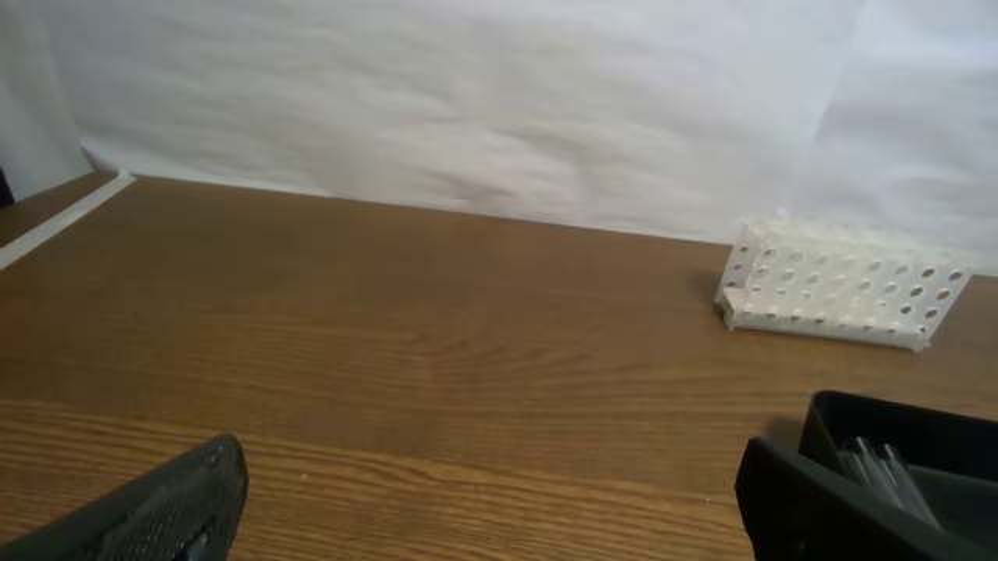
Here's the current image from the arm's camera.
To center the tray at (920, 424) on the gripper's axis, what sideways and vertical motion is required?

27.3 cm to the right, then 15.7 cm down

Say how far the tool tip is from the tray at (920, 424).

37.3 cm

